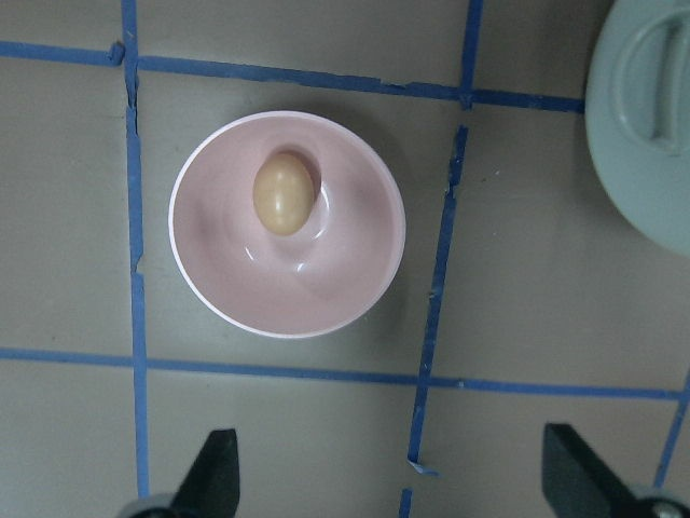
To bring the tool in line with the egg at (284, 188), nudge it left.
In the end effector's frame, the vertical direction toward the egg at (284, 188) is up.
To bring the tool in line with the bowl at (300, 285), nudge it left.
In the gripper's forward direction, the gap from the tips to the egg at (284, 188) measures 19cm.
